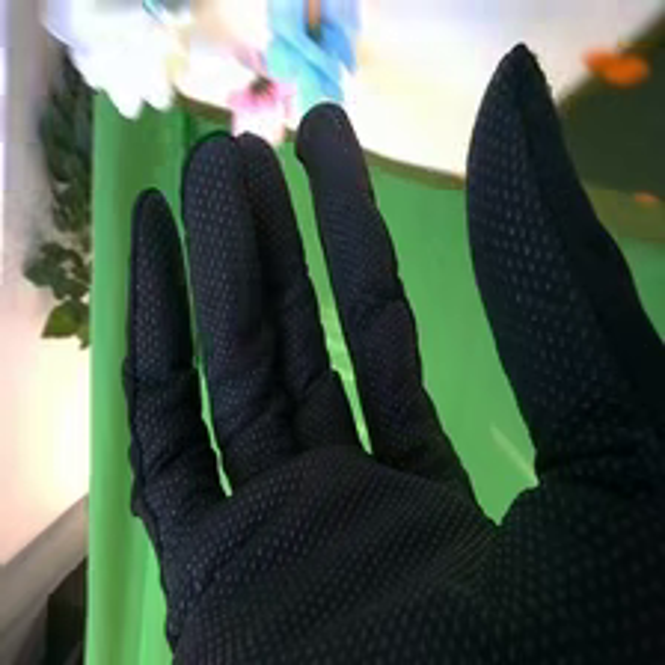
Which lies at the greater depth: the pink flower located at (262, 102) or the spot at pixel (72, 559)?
The spot at pixel (72, 559)
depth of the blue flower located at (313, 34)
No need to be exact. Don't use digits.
One hundred sixty-six millimetres
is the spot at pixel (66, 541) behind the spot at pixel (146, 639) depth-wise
Yes
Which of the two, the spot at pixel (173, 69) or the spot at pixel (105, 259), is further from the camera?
The spot at pixel (105, 259)
